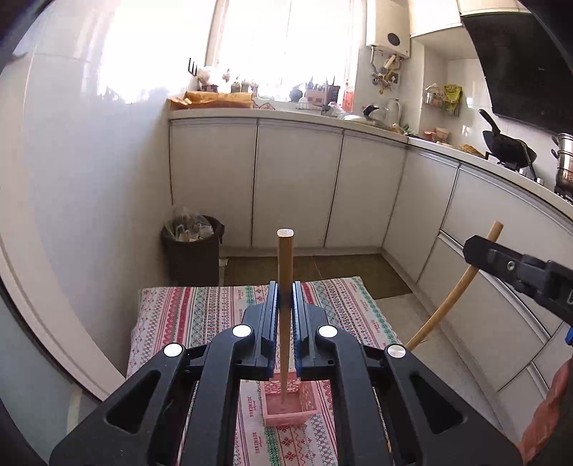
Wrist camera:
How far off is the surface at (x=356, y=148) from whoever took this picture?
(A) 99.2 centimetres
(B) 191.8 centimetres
A
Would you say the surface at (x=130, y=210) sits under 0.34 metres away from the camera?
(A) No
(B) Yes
A
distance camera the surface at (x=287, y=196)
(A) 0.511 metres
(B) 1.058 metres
B
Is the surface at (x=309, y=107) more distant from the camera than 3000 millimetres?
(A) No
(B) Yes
A
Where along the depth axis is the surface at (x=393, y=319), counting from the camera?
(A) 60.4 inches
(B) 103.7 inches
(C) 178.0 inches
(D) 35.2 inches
D
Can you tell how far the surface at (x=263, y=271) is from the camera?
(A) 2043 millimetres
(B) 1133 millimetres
B
